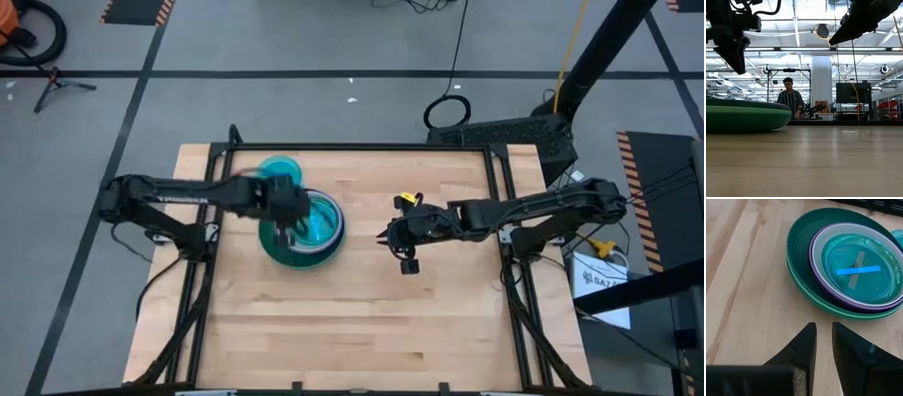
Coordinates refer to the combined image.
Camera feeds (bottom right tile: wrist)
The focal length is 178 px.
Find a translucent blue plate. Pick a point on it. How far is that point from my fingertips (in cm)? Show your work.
Where the fingertips would meet: at (822, 329), depth ≈ 10.9 cm
Translucent blue plate: at (862, 267), depth ≈ 33.2 cm
Ahead = object depth − fingertip depth = 33.2 − 10.9 = 22.3 cm
Right of the fingertips ≈ 9.6 cm
Down from the fingertips ≈ -7.8 cm
Distance = √(ahead² + right² + down²) = √(22.3² + 9.6² + (-7.8)²) = 25.5 cm
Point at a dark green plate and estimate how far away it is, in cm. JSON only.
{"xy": [800, 243], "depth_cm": 32.0}
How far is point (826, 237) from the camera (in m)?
0.33
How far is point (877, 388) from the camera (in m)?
0.05
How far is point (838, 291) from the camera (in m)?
0.28
